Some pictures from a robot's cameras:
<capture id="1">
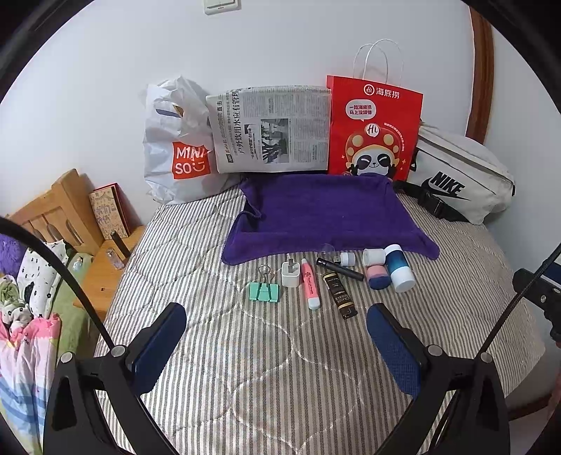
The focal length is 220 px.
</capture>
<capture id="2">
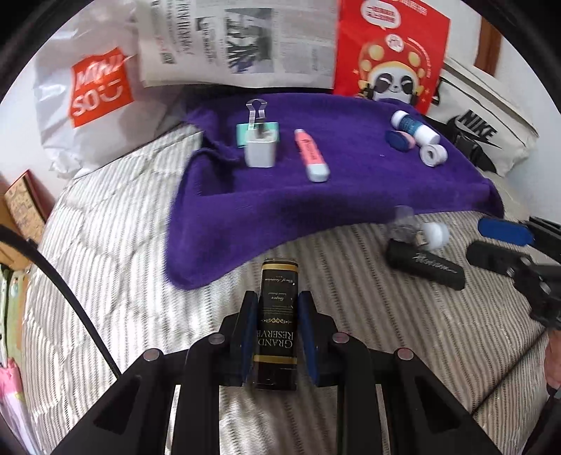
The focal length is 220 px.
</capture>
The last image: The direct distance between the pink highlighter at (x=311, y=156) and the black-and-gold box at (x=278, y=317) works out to 145 millimetres.
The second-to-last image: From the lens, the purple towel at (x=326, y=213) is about 429 millimetres away.
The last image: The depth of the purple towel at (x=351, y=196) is 135 millimetres.
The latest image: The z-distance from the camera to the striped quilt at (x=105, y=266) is 137 millimetres.
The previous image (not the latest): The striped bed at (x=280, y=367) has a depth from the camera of 229 millimetres.
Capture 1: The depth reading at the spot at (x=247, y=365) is 233 millimetres.
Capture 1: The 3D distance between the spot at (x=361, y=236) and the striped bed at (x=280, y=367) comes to 237 millimetres.
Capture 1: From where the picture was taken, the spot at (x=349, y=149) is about 450 millimetres away.
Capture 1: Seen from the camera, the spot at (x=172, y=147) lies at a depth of 394 millimetres.
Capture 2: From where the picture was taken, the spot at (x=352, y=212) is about 146 millimetres away.
